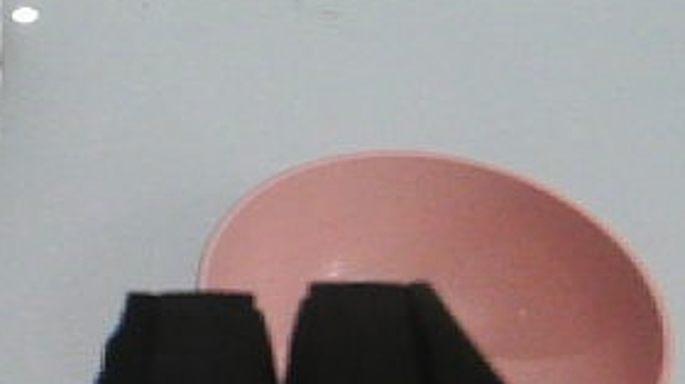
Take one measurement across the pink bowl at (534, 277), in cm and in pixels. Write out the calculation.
Actual size ≈ 13.2 cm
Edges: (227, 215), (667, 359)
Size in pixels = sqrt((667 - 227)^2 + (359 - 215)^2) = 463 px
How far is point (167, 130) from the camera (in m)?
0.508
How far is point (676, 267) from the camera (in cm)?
45.3
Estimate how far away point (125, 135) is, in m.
0.505
